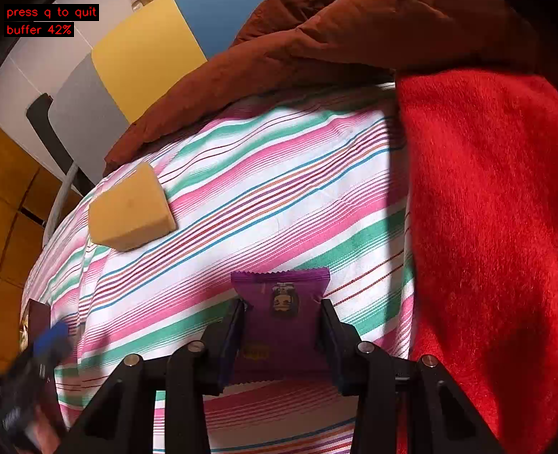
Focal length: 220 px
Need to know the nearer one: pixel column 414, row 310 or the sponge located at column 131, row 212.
Pixel column 414, row 310.
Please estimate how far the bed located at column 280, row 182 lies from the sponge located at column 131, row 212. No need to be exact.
133 millimetres.
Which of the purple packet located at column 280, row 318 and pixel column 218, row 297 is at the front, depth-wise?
The purple packet located at column 280, row 318.
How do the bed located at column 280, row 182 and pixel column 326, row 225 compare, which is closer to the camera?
Pixel column 326, row 225.
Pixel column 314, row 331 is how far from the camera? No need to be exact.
97 millimetres.
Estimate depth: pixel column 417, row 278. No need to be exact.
104 millimetres.
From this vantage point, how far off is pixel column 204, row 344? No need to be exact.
73 millimetres.
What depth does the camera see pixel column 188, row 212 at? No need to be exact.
197 millimetres.
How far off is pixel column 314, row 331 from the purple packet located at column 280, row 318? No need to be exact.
18 millimetres.
